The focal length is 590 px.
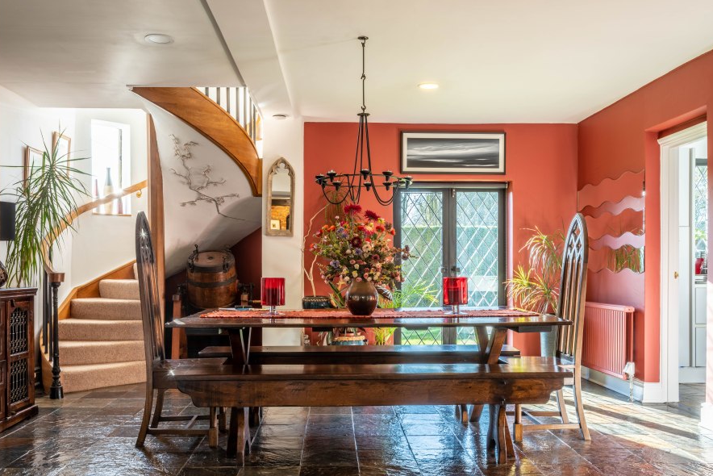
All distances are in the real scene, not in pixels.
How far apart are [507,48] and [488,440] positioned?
2.49m

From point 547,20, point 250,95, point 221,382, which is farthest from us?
point 250,95

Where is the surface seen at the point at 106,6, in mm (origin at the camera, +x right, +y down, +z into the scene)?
(-1386, -1279, 3298)

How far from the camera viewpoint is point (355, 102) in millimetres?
5360

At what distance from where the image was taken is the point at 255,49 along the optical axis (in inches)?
153

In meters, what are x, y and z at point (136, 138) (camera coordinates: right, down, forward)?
(-2.75, -1.25, 7.44)

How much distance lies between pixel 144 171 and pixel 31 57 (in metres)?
3.28

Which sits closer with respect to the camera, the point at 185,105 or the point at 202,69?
the point at 202,69

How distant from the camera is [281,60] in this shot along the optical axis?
424 centimetres

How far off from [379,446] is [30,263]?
3084 millimetres

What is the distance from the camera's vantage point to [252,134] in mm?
5915

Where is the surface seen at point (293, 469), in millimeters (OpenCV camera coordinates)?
(-313, 1147, 2926)

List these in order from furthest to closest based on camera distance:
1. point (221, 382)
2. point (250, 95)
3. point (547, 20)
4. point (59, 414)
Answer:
1. point (250, 95)
2. point (59, 414)
3. point (547, 20)
4. point (221, 382)

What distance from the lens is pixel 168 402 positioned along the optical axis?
4.46 meters

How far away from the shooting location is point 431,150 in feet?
19.8

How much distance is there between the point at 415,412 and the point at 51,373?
9.84ft

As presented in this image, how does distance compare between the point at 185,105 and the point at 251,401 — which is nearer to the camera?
the point at 251,401

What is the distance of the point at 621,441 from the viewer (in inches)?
138

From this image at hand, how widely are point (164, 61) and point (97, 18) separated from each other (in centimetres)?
75

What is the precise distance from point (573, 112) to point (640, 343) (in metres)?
2.24

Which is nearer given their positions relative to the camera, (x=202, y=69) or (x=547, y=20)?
(x=547, y=20)

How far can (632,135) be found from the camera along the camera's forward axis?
498 centimetres

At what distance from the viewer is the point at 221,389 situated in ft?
9.36
